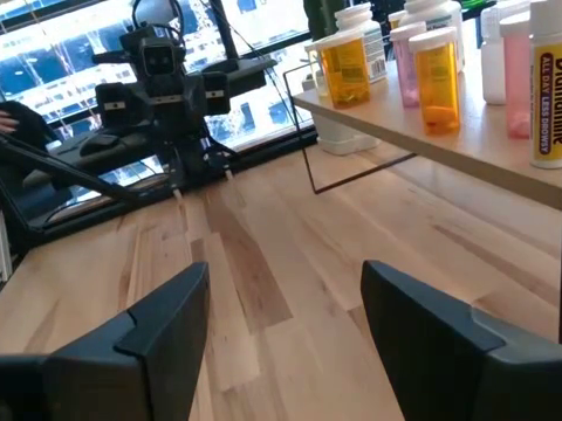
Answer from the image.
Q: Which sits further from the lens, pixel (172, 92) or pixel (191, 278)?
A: The more distant is pixel (172, 92).
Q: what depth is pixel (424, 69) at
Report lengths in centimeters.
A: The camera is 24.2 centimeters from pixel (424, 69).
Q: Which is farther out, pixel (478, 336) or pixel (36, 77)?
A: The more distant is pixel (36, 77).
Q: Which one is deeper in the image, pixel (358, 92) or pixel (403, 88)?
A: The more distant is pixel (358, 92).
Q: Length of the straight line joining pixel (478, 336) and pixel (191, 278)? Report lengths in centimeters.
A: About 6.0 centimeters.
